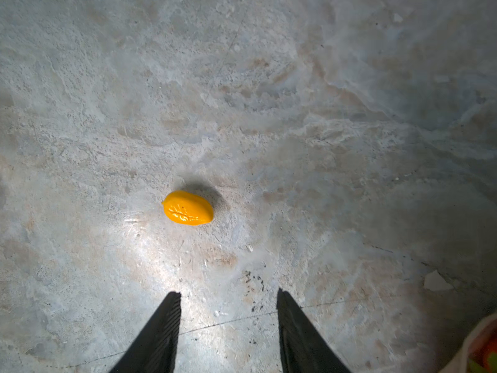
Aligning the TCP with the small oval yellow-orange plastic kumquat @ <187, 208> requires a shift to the left.
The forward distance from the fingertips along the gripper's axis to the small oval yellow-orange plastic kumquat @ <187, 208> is 2.6in.
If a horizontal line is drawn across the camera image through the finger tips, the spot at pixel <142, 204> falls above it.
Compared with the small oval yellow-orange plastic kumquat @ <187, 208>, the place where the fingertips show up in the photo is lower.
